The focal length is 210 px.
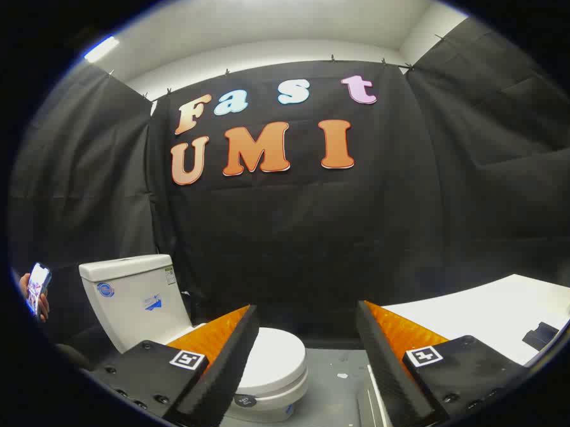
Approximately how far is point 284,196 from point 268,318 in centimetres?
88.6

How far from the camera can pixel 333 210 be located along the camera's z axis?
108.6 cm

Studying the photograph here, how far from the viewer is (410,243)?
0.968m

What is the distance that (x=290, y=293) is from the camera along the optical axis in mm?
1130

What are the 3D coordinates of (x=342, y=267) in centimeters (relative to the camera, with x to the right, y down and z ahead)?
(30.8, 33.3, 106.0)

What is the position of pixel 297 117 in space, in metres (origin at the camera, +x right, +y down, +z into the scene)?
(0.059, -0.674, 1.153)

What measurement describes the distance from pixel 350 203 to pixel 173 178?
1.253m

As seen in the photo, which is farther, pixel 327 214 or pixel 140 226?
pixel 140 226

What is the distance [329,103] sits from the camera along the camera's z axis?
111.3 cm

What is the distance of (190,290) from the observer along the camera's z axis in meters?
1.367

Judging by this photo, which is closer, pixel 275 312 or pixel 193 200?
pixel 275 312

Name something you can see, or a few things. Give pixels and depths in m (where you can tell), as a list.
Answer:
- floor [334,393]
- booth wall [309,241]: 1.109 m
- phone [38,285]

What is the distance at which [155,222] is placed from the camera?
1386mm

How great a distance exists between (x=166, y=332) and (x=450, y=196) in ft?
5.064

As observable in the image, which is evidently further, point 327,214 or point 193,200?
point 193,200

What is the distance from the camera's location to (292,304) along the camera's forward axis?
1.126 m

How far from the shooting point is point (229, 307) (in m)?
1.261

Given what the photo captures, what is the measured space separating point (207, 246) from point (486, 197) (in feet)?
5.864
